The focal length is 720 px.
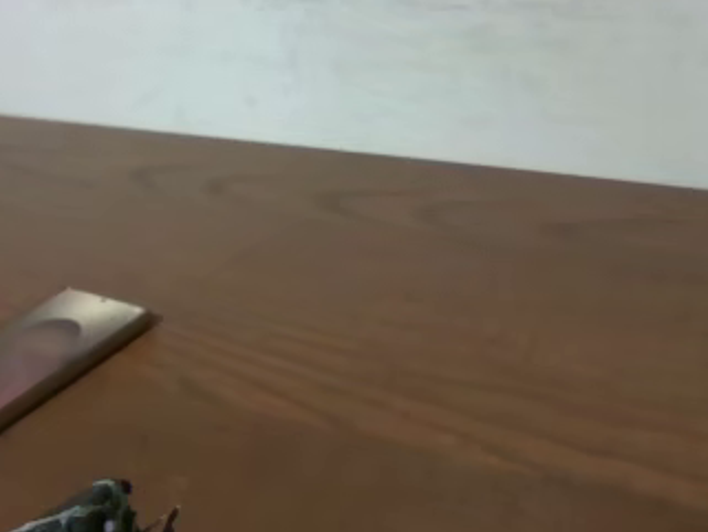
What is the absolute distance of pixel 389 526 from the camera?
305mm

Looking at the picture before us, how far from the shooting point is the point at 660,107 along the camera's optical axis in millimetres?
539

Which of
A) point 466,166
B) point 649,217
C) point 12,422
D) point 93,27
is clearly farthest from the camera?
point 93,27

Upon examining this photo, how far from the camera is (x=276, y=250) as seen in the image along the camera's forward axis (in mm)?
533

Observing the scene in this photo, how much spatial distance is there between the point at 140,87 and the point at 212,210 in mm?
245

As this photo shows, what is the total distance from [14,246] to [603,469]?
1.515 feet

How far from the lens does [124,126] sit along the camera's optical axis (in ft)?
2.66

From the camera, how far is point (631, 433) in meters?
0.33

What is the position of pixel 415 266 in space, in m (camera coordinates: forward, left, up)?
(0.493, -0.044, 0.000)

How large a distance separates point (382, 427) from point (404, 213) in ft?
0.79

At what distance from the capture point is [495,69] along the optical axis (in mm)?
589

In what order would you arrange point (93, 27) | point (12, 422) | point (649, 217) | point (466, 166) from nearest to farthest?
point (12, 422) → point (649, 217) → point (466, 166) → point (93, 27)

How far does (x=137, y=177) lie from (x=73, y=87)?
206 millimetres

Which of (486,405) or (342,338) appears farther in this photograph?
(342,338)

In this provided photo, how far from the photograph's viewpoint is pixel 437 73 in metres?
0.61

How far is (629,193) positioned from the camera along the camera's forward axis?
1.832 ft

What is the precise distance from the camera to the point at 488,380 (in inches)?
14.88

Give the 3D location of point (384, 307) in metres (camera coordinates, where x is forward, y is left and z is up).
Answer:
(0.450, -0.021, -0.026)

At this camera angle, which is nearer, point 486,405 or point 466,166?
point 486,405

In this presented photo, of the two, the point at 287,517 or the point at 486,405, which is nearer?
the point at 287,517

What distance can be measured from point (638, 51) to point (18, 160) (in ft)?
1.91

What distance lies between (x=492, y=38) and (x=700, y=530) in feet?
1.39

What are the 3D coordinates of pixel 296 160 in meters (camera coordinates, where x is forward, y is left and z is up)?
(0.684, 0.050, 0.098)
